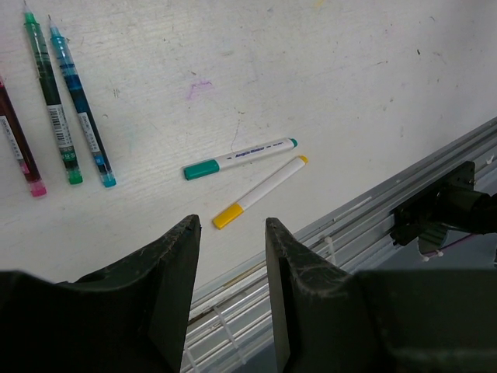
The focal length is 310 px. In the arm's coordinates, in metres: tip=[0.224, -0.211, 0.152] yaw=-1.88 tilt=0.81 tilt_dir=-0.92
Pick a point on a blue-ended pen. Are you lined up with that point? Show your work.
Blue-ended pen: pixel (66, 64)
Going straight down, the gripper lands at: (155, 175)
Offset right in the picture: about -0.059 m
Offset up in the picture: about 0.086 m
Picture right, in the arm's axes = (cos(yaw), sin(yaw)) = (cos(-1.88), sin(-1.88)) = (-0.304, -0.953)
Picture up, in the arm's axes = (-sin(yaw), cos(yaw)) = (0.953, -0.304)
Move = offset right * picture right + offset up * picture up = -0.059 * (-0.304, -0.953) + 0.086 * (0.953, -0.304) = (0.100, 0.030) m
New position = tip + move = (0.224, -0.211) + (0.100, 0.030) = (0.324, -0.181) m
Distance to move = sqrt(0.100^2 + 0.030^2) = 0.104 m
Lined up (within 0.02 m)? 0.104 >= 0.02, so no
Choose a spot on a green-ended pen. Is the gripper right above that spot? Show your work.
Green-ended pen: pixel (36, 40)
Going straight down, the gripper lands at: (155, 175)
Offset right in the picture: about -0.074 m
Offset up in the picture: about 0.099 m
Picture right, in the arm's axes = (cos(yaw), sin(yaw)) = (cos(-1.88), sin(-1.88)) = (-0.304, -0.953)
Picture up, in the arm's axes = (-sin(yaw), cos(yaw)) = (0.953, -0.304)
Move = offset right * picture right + offset up * picture up = -0.074 * (-0.304, -0.953) + 0.099 * (0.953, -0.304) = (0.117, 0.040) m
New position = tip + move = (0.224, -0.211) + (0.117, 0.040) = (0.341, -0.171) m
Distance to move = sqrt(0.117^2 + 0.040^2) = 0.124 m
Lined up (within 0.02 m)? 0.124 >= 0.02, so no
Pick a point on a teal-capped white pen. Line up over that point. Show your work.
Teal-capped white pen: pixel (206, 167)
Going straight down, the gripper lands at: (155, 175)
Offset right in the picture: about 0.045 m
Offset up in the picture: about 0.005 m
Picture right, in the arm's axes = (cos(yaw), sin(yaw)) = (cos(-1.88), sin(-1.88)) = (-0.304, -0.953)
Picture up, in the arm's axes = (-sin(yaw), cos(yaw)) = (0.953, -0.304)
Move = offset right * picture right + offset up * picture up = 0.045 * (-0.304, -0.953) + 0.005 * (0.953, -0.304) = (-0.009, -0.044) m
New position = tip + move = (0.224, -0.211) + (-0.009, -0.044) = (0.215, -0.255) m
Distance to move = sqrt((-0.009)^2 + (-0.044)^2) = 0.045 m
Lined up before the move (within 0.02 m)? 0.045 >= 0.02, so no
